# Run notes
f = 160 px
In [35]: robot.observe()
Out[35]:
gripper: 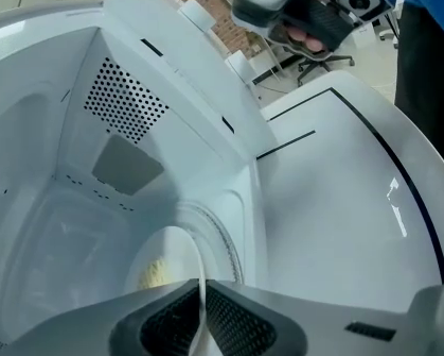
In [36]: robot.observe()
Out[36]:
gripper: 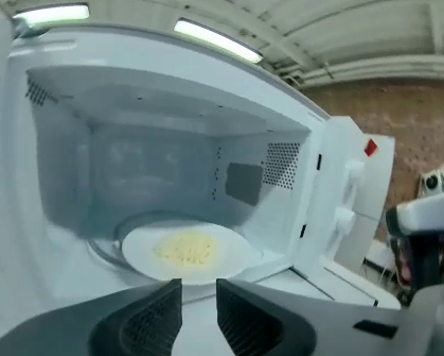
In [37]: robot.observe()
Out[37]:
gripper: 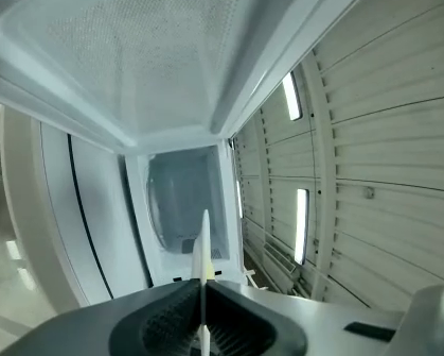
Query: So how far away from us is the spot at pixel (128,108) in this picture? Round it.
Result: 0.17 m
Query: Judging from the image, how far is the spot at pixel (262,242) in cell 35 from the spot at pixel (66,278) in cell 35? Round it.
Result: 0.28 m
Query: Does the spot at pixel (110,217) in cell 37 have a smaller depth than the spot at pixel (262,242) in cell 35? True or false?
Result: False
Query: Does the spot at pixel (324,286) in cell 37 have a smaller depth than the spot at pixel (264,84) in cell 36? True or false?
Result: False
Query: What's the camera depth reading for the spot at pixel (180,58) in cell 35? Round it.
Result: 0.13 m
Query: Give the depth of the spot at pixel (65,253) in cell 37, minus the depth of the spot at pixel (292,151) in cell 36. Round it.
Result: -0.10 m
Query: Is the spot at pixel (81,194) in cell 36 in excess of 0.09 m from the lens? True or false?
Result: True
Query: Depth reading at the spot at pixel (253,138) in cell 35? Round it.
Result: 0.20 m
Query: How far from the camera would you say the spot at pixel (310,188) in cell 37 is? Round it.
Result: 2.49 m
